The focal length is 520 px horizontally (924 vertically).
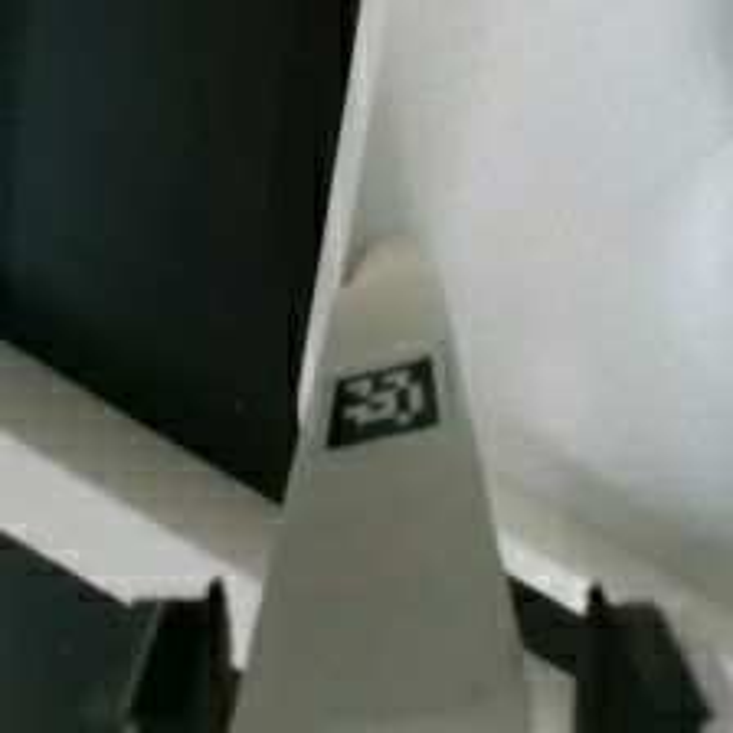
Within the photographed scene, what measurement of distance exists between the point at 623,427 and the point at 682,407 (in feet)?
0.065

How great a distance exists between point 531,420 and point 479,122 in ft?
0.203

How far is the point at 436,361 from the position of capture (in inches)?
4.19

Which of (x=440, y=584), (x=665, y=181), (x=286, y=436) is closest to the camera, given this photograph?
(x=440, y=584)

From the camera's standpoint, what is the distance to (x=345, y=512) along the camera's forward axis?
0.248 feet

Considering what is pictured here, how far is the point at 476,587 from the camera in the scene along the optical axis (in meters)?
0.060

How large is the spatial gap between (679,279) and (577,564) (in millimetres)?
63

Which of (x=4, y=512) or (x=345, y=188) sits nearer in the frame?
(x=345, y=188)

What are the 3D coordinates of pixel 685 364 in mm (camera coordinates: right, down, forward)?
(107, 1, 177)

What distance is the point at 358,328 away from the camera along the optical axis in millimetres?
128

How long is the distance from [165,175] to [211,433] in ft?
0.178

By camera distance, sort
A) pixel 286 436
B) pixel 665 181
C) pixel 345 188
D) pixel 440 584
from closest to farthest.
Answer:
pixel 440 584 → pixel 345 188 → pixel 665 181 → pixel 286 436

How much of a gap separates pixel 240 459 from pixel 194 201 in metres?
0.055

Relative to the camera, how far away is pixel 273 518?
0.626 ft

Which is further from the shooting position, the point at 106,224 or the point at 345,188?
the point at 106,224

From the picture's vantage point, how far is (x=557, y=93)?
0.164 meters

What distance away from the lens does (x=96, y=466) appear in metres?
0.173

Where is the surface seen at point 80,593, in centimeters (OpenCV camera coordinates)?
(-11.7, 5.2, 20.8)

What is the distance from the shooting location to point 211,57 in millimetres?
168

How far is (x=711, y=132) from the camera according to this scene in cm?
16.3

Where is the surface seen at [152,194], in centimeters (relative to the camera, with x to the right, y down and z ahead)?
(-7.5, -3.2, 17.7)

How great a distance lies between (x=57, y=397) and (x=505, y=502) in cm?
16.0

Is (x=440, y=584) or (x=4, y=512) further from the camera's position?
(x=4, y=512)
